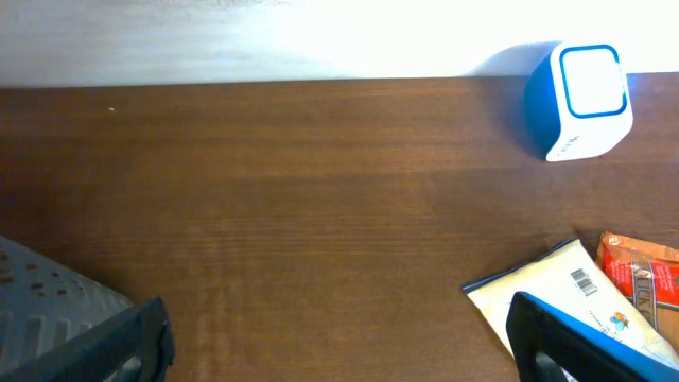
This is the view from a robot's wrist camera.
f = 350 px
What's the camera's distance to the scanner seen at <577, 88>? 15.5 in.
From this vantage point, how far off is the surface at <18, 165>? 17.0 in.
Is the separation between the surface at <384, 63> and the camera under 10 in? No.
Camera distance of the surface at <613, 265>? 14.4 in.
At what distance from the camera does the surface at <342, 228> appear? 15.8 in.
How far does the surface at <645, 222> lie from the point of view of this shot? 16.0 in.
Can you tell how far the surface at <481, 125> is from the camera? 18.1 in.
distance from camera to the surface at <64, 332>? 8.4 in.
